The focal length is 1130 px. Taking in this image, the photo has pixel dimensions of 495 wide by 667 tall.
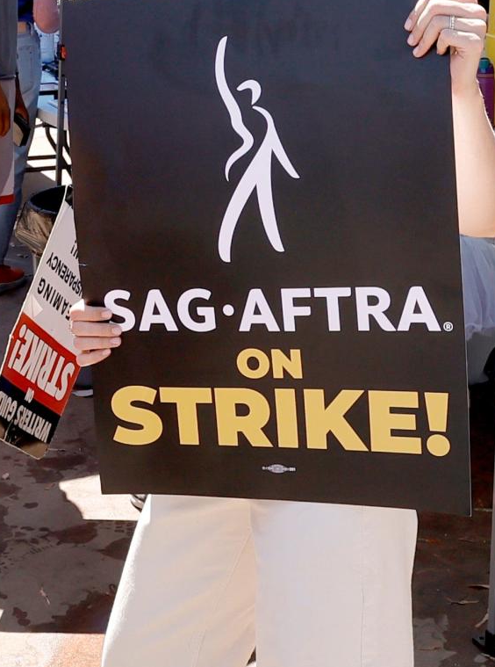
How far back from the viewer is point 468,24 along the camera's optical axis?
145 centimetres

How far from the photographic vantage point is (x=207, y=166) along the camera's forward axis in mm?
1618

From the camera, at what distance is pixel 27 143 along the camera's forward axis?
6.37 meters

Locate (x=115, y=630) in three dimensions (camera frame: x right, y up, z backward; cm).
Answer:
(-21, -46, -179)

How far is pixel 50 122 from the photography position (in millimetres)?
7645

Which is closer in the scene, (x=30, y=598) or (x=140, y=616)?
(x=140, y=616)

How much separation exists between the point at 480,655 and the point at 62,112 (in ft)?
14.3

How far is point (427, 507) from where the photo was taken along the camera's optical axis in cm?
159

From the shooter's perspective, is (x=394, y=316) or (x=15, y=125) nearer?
(x=394, y=316)

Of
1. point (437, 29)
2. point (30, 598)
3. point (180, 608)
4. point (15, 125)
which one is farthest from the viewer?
point (15, 125)

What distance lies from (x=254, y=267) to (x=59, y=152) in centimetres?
455

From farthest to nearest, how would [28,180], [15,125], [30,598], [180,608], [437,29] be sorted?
[28,180] > [15,125] > [30,598] > [180,608] > [437,29]

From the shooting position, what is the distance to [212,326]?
1.66 metres

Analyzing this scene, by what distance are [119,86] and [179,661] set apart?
0.88 metres

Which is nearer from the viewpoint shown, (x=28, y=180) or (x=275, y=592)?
(x=275, y=592)

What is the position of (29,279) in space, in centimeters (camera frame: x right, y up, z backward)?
(-124, 30, -641)

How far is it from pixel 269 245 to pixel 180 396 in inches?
10.8

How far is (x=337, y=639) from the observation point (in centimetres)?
159

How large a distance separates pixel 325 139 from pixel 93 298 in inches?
16.8

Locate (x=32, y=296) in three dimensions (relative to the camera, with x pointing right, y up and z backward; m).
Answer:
(-0.63, 0.11, -3.28)

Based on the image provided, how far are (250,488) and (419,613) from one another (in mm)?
1718

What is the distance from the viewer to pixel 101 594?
3.31 meters

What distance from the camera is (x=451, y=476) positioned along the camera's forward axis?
160 centimetres
